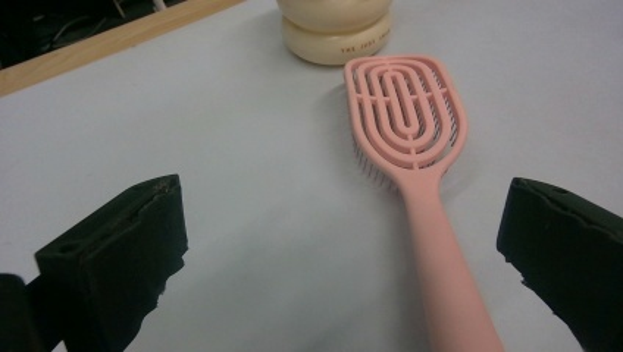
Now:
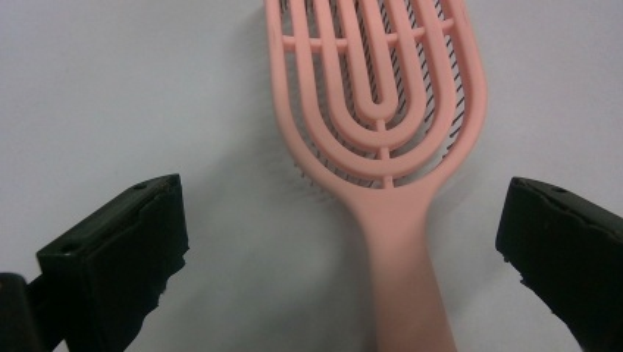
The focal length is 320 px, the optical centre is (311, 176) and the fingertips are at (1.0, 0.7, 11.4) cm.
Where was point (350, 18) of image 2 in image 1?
[391, 88]
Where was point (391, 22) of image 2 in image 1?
[413, 90]
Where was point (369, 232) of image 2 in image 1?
[406, 192]
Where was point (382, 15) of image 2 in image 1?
[408, 87]
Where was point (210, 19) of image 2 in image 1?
[304, 92]
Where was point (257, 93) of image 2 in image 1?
[332, 132]
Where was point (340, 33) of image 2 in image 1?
[385, 94]
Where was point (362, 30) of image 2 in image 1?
[397, 94]
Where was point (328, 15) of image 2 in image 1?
[378, 86]
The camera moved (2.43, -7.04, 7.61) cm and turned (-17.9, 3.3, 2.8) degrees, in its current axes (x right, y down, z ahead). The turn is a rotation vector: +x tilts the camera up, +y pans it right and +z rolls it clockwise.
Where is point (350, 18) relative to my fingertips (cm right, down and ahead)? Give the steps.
In image 1: (391, 88)
Lens distortion: small
With the camera's turn undone = (391, 88) rotated by (17.9, -3.3, -2.8) degrees = (375, -36)
Parallax in y = -36 - 18 = -54 px
Pixels from centre = -36 - 176 = -212 px
Depth = (focal length × move down - pixels from centre × move ahead) / parallax = (320 × (-7.04) - (-212) × 7.61) / (-54) = (-2252.8 - (-1613.32)) / (-54) = -639.48 / (-54) = 11.8 cm
Right of the camera = (x - centre x) × depth / focal length = (350 - 311) × 11.8 / 320 = 1.4 cm
Down from the camera = (y - centre y) × depth / focal length = (18 - 176) × 11.8 / 320 = -5.8 cm
Offset = (right, down, depth) - fingertips = (1.4, -5.8, 11.8) - (1.0, 0.7, 11.4) = (0.4, -6.5, 0.4) cm
Between the fingers? no
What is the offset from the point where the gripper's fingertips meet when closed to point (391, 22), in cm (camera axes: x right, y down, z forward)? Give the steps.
In image 1: (413, 90)
Lens distortion: small
With the camera's turn undone = (413, 90) rotated by (17.9, -3.3, -2.8) degrees = (399, -34)
Parallax in y = -34 - 22 = -56 px
Pixels from centre = -34 - 176 = -210 px
Depth = (focal length × move down - pixels from centre × move ahead) / parallax = (320 × (-7.04) - (-210) × 7.61) / (-56) = (-2252.8 - (-1598.1)) / (-56) = -654.7 / (-56) = 11.7 cm
Right of the camera = (x - centre x) × depth / focal length = (391 - 311) × 11.7 / 320 = 2.9 cm
Down from the camera = (y - centre y) × depth / focal length = (22 - 176) × 11.7 / 320 = -5.6 cm
Offset = (right, down, depth) - fingertips = (2.9, -5.6, 11.7) - (1.0, 0.7, 11.4) = (1.9, -6.3, 0.3) cm
Between the fingers? no
